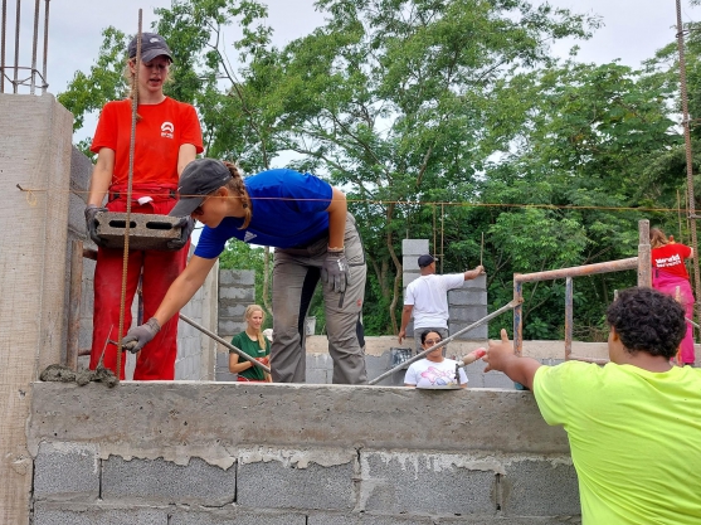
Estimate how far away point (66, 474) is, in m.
2.812
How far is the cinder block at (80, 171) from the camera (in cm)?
371.3
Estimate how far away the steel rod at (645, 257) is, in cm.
304.5
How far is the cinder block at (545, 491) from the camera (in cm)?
278.7
